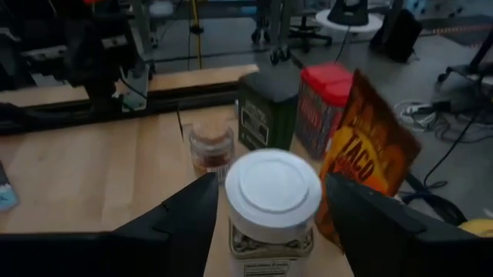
If a robot misplaced the small amber jar at column 211, row 146 onto the orange taco packet at column 370, row 154's location, which direction in the image fixes it, right or left?
Left.
Drawing a vertical line through the small amber jar at column 211, row 146, how many of the orange taco packet at column 370, row 154 and the small amber jar at column 211, row 146 lie strictly to its right in the picture: one or none?
One.
